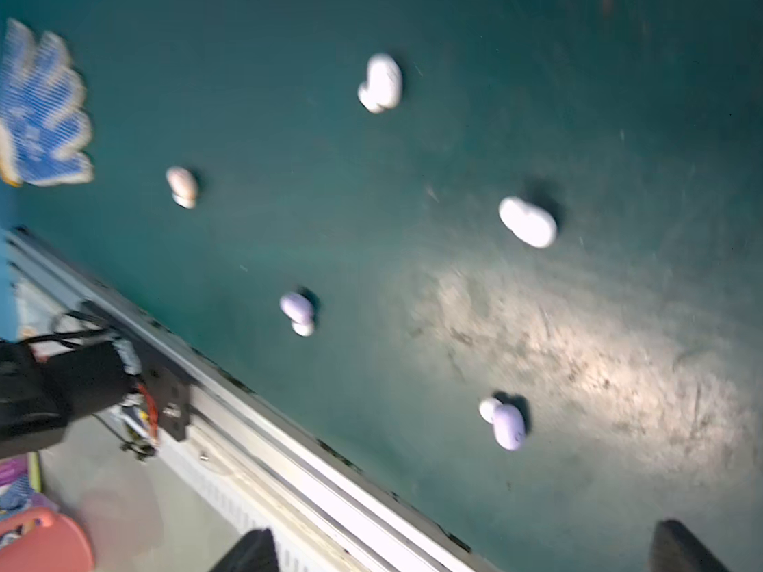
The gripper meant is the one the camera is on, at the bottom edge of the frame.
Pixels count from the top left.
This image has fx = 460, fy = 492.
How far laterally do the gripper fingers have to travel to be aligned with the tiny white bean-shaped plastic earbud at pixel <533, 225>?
Right 4.2 cm.

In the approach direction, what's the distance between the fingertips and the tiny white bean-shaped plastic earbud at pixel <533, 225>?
13.8 cm.

